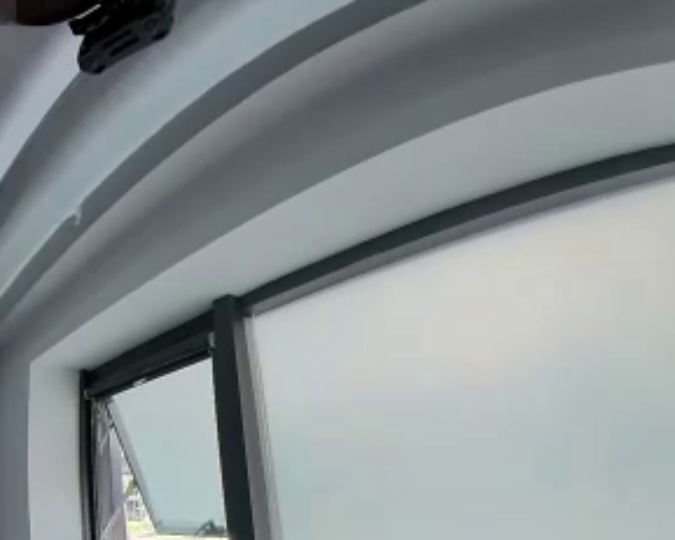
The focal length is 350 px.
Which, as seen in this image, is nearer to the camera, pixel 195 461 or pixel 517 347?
pixel 517 347

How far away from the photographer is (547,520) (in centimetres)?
62.4

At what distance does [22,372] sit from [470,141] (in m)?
1.75

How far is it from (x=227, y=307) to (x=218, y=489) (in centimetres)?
69.8

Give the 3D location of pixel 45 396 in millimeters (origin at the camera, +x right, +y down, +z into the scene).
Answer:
(-1186, 449, 1060)

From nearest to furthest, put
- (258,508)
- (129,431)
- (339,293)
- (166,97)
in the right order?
(166,97) < (258,508) < (339,293) < (129,431)

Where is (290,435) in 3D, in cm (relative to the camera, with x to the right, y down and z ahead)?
(-11.7, 45.5, 90.2)

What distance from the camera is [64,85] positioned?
23.42 inches

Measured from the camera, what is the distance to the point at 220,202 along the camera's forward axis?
2.822 ft

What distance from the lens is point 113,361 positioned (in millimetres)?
1234

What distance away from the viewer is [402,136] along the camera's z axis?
723 mm

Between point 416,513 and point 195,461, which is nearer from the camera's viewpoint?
point 416,513

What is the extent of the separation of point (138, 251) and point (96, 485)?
1015mm

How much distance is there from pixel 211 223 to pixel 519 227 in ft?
2.50

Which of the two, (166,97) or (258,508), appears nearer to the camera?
(166,97)

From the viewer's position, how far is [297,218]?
0.84 metres

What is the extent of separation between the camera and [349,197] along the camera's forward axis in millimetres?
816

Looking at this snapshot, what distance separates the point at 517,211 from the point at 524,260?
120mm

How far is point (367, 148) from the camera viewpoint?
74.4 cm

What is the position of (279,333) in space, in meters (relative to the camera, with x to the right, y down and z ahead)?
(-0.172, 0.186, 1.051)

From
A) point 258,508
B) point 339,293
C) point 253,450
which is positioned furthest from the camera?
point 339,293

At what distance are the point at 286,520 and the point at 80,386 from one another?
1123 mm

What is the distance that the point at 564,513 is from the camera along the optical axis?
62.1 centimetres
